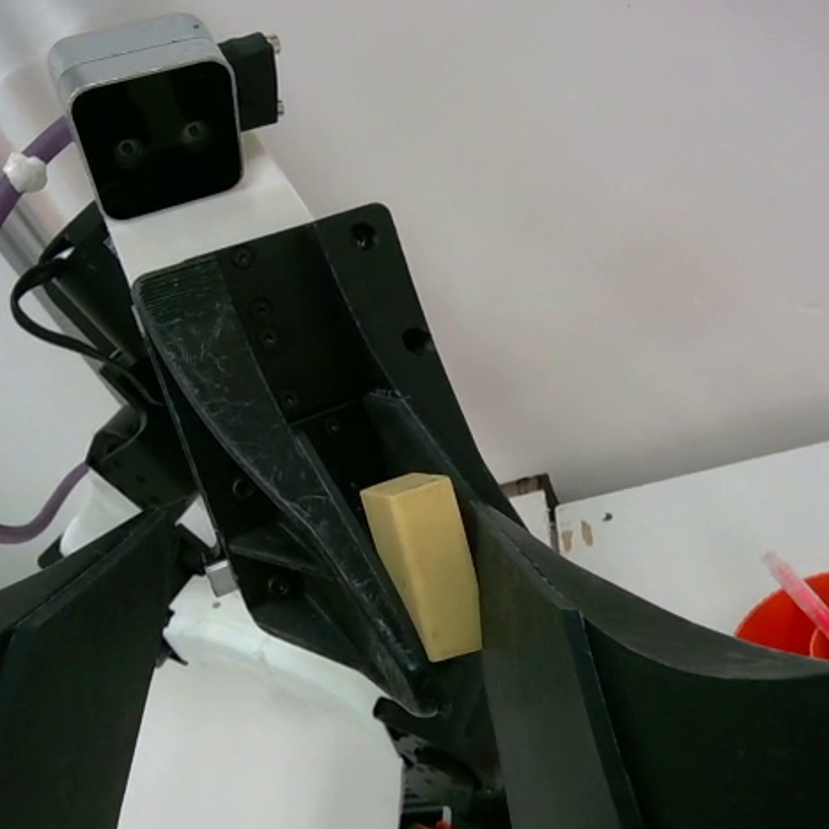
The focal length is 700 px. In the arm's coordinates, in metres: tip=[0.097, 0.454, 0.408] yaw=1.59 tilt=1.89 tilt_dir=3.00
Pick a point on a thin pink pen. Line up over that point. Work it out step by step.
Thin pink pen: pixel (794, 585)
Spot straight below the gripper: (327, 534)
Gap right in the image: about 0.142 m
Gap up in the image: about 0.135 m, ignoring height (the point only appears below the landing spot because of the viewpoint)
Image right, in the arm's axes = (cos(yaw), sin(yaw)) = (cos(1.59), sin(1.59)) = (-0.019, 1.000)
Image up, in the arm's axes = (-sin(yaw), cos(yaw)) = (-1.000, -0.019)
Move = gap right * image right + gap up * image up = 0.142 * (-0.019, 1.000) + 0.135 * (-1.000, -0.019) = (-0.138, 0.139) m
Target = tip + move = (0.097, 0.454) + (-0.138, 0.139) = (-0.041, 0.593) m
Length of the move = sqrt((-0.138)^2 + 0.139^2) = 0.196 m
Lined up before moving (within 0.02 m)? 0.196 >= 0.02, so no
